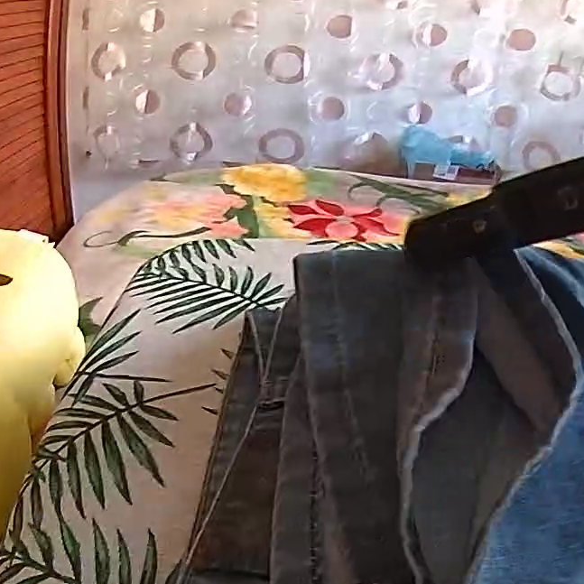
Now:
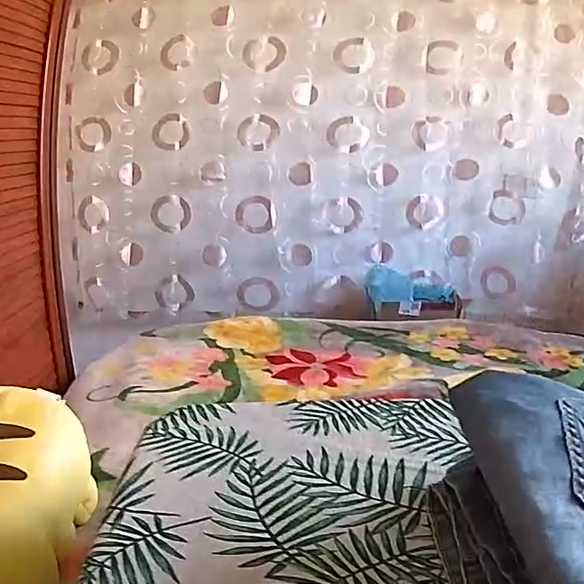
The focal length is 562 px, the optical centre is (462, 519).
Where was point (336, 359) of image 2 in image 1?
[366, 214]
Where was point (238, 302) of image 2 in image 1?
[260, 153]
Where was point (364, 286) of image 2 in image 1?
[397, 146]
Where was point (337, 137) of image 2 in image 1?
out of view
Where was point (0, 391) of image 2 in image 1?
out of view
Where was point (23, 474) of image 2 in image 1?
out of view
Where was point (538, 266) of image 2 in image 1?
out of view
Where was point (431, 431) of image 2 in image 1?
hidden
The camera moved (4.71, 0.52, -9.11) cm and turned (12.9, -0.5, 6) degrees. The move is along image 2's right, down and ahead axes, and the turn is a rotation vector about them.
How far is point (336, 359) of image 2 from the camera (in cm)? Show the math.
Match in image 1: (366, 214)
Lens distortion: too large to triangulate
Depth by eye ≈ 119.7 cm
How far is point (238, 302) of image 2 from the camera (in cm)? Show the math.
Match in image 1: (260, 153)
Lens distortion: too large to triangulate
Depth by eye ≈ 185.9 cm
